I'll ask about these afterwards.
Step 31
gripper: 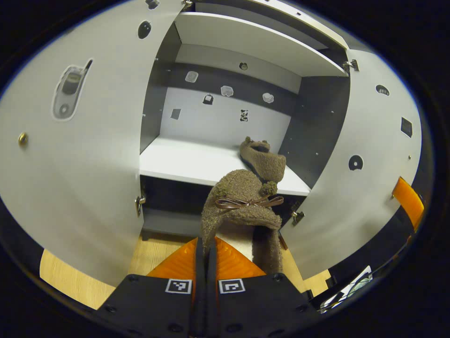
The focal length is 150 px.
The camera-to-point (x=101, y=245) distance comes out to 140mm.
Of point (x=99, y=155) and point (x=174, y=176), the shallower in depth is point (x=99, y=155).
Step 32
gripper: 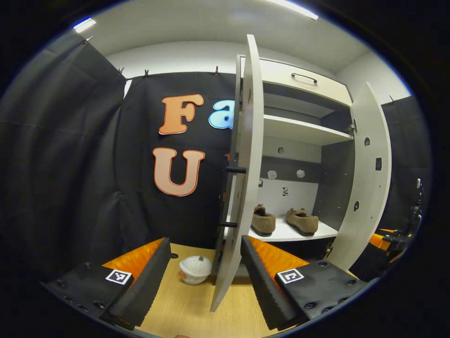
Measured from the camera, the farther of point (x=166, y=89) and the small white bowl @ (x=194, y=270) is point (x=166, y=89).
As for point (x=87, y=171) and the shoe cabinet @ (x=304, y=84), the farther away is point (x=87, y=171).
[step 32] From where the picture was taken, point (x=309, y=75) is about 478mm away.
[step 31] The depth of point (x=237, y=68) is 449mm.
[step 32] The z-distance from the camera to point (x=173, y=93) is 910mm.
